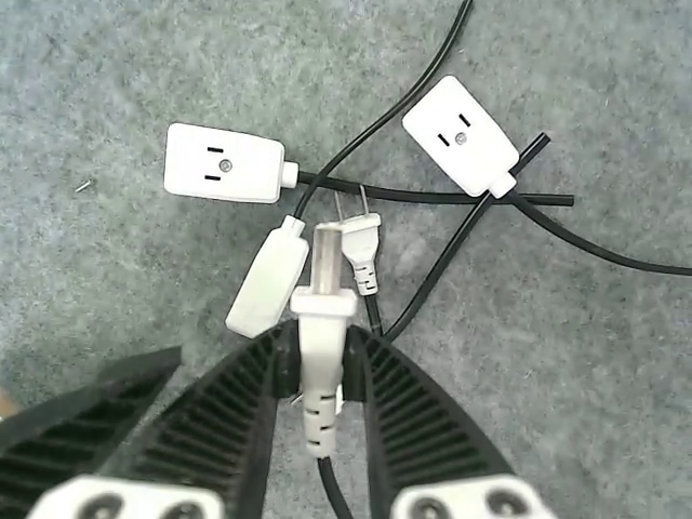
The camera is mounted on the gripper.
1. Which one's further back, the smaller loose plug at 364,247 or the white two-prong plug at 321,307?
smaller loose plug
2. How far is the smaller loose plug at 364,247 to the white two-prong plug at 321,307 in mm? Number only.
119
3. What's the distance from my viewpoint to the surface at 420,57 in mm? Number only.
231
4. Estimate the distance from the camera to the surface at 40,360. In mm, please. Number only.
239
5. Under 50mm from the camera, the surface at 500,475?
nope
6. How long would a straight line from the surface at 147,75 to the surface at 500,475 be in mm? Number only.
223
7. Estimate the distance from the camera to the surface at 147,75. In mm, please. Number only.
224
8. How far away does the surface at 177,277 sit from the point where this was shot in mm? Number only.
237
